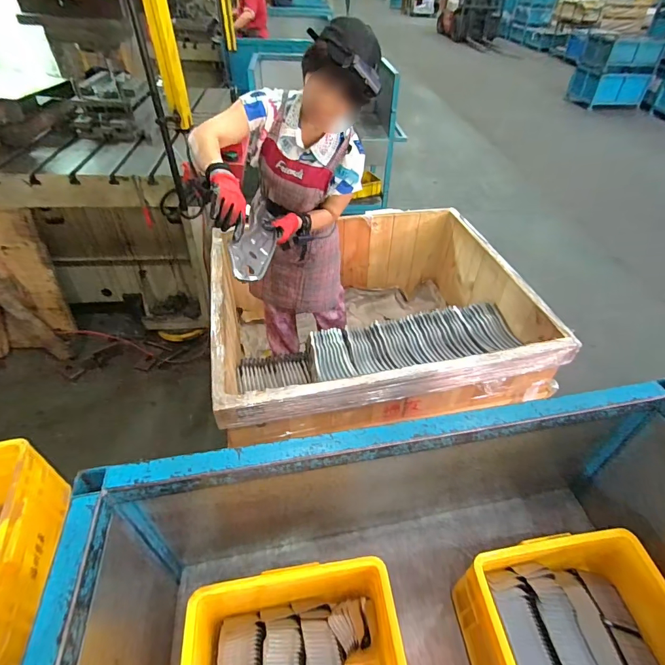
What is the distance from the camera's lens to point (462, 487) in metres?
0.889

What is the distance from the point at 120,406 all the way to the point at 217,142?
5.699ft

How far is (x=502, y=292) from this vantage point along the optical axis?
1851mm

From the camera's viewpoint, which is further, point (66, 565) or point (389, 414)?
point (389, 414)

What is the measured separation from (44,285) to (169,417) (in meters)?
1.036

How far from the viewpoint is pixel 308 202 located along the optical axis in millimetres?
1377

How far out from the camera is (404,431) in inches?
24.64

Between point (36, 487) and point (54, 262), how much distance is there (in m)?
1.916

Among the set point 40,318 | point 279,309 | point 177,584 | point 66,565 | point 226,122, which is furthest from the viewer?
point 40,318

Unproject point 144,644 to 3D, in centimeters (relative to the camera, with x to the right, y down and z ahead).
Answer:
(-29.6, 49.5, 65.4)

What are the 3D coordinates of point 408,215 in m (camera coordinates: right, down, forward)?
(0.439, -0.666, 2.219)

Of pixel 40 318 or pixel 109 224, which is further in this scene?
pixel 40 318

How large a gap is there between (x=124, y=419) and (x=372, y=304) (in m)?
1.567

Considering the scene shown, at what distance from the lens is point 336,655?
688 mm

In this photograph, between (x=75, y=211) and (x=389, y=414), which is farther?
(x=75, y=211)

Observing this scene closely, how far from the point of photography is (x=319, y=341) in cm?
177.4

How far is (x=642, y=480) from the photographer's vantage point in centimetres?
79.2

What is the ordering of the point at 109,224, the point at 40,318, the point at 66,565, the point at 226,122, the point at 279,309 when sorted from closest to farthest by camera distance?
the point at 66,565 < the point at 226,122 < the point at 279,309 < the point at 109,224 < the point at 40,318

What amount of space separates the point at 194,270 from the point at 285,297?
700 millimetres

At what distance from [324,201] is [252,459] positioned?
1.019 metres

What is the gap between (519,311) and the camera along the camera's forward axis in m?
1.742

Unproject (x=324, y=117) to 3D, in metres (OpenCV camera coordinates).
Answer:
(-0.020, -0.626, 1.149)

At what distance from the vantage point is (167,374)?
2.412 meters
